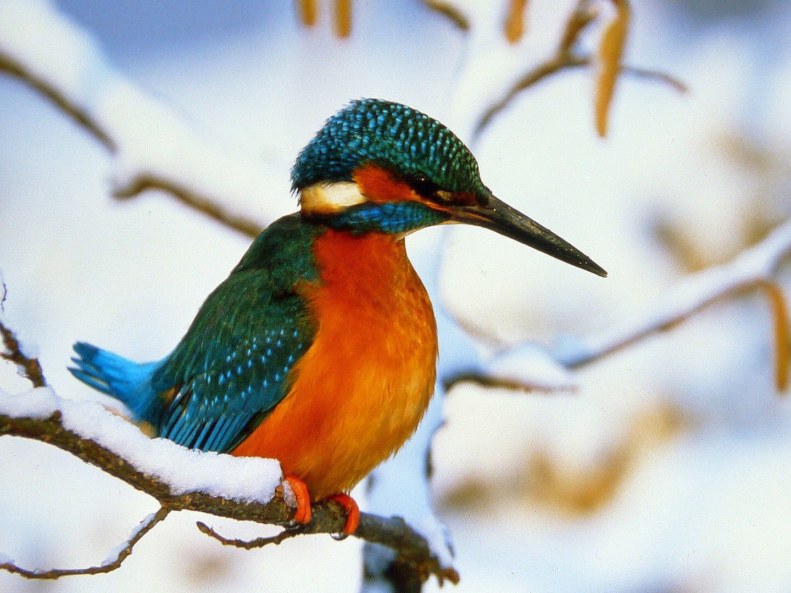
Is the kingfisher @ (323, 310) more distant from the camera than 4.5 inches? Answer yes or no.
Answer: yes
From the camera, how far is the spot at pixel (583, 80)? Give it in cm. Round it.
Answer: Maybe 39 centimetres.
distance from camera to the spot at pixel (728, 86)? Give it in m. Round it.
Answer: 0.40 metres.
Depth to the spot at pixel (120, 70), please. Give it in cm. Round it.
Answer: It's roughly 36 centimetres from the lens.
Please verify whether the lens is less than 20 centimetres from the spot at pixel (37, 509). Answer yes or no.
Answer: no
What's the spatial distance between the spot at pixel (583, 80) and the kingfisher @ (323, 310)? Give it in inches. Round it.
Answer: About 6 inches, straight-line.
